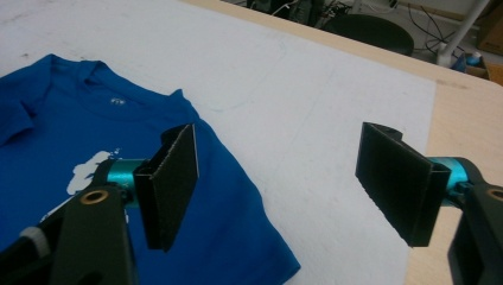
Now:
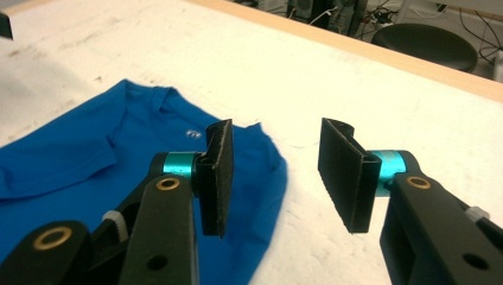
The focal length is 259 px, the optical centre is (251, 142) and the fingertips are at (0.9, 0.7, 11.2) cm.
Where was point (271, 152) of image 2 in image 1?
[191, 114]
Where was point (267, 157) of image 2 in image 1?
[187, 118]
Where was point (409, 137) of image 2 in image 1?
[320, 99]
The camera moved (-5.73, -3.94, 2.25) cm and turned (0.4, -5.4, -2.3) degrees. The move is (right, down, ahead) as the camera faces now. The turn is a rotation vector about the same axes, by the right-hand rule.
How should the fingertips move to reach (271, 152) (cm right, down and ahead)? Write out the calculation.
Match in image 1: (191, 114)
Lens distortion: small
Without the rotation = (191, 114) rotated by (-0.4, 5.4, 2.3) degrees = (217, 114)
Parallax in x = 217 − 271 = -54 px
Pixels from centre = 217 − 251 = -34 px
Depth = (focal length × move right − pixels from centre × move ahead) / parallax = (259 × (-5.73) − (-34) × 2.25) / (-54) = (-1484.07 − (-76.5)) / (-54) = -1407.57 / (-54) = 26.1 cm
Right of the camera = (x − centre x) × depth / focal length = (271 − 251) × 26.1 / 259 = 2.0 cm
Down from the camera = (y − centre y) × depth / focal length = (152 − 142) × 26.1 / 259 = 1.0 cm
From the fingertips = (right, down, depth) − fingertips = (2.0, 1.0, 26.1) − (0.9, 0.7, 11.2) = (1.1, 0.3, 14.9) cm
If I closed now, would that point be between the fingertips? no
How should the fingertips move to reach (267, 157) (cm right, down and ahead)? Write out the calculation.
Match in image 1: (187, 118)
Lens distortion: small
Without the rotation = (187, 118) rotated by (-0.4, 5.4, 2.3) degrees = (213, 118)
Parallax in x = 213 − 267 = -54 px
Pixels from centre = 213 − 251 = -38 px
Depth = (focal length × move right − pixels from centre × move ahead) / parallax = (259 × (-5.73) − (-38) × 2.25) / (-54) = (-1484.07 − (-85.5)) / (-54) = -1398.57 / (-54) = 25.9 cm
Right of the camera = (x − centre x) × depth / focal length = (267 − 251) × 25.9 / 259 = 1.6 cm
Down from the camera = (y − centre y) × depth / focal length = (157 − 142) × 25.9 / 259 = 1.5 cm
From the fingertips = (right, down, depth) − fingertips = (1.6, 1.5, 25.9) − (0.9, 0.7, 11.2) = (0.7, 0.8, 14.7) cm
If I closed now, would that point be between the fingertips? no
